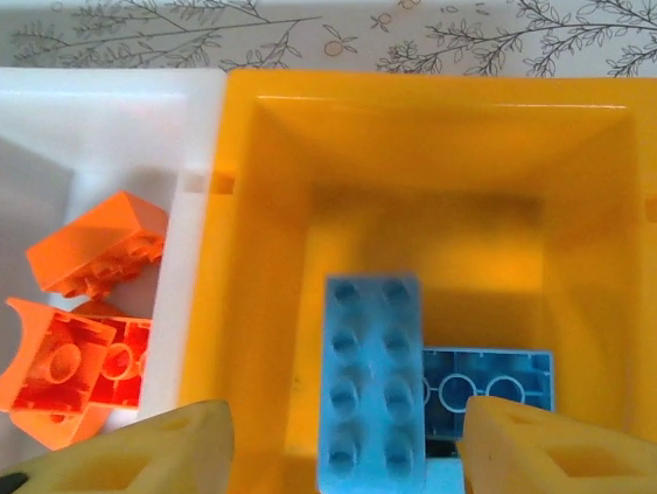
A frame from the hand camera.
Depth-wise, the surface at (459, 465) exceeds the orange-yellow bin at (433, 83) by 2.1cm.
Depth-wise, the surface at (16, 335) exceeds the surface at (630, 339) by 9.6cm.
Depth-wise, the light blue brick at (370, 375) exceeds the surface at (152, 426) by 6.2cm.
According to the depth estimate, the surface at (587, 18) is 19.6cm from the camera.
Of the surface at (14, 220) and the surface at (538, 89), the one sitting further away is the surface at (14, 220).
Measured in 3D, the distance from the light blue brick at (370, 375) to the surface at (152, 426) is 7.6cm.
